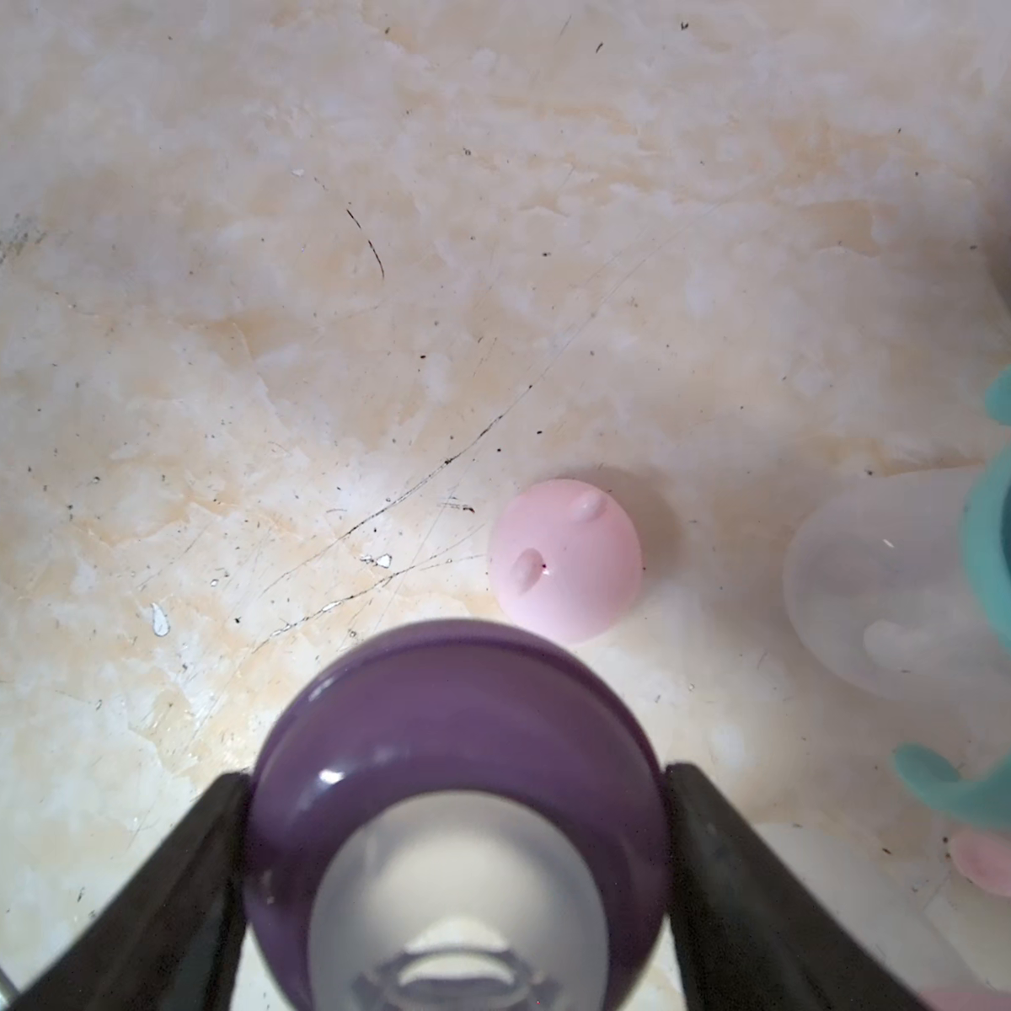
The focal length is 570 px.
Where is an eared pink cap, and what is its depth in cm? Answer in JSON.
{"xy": [565, 562], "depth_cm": 22.1}
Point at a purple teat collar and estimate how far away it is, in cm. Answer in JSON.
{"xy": [452, 701], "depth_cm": 7.7}
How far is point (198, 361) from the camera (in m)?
0.317
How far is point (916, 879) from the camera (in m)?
0.226
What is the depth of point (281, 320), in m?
0.316
